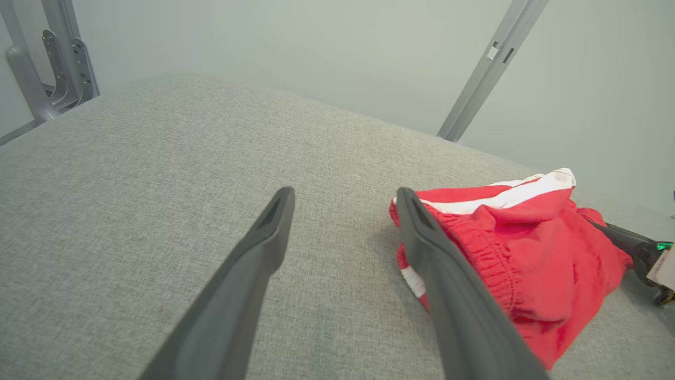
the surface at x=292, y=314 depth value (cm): 15
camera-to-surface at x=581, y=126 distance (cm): 69
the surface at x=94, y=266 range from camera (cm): 14
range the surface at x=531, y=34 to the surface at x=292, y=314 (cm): 75
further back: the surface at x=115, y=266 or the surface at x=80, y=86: surface at x=80, y=86
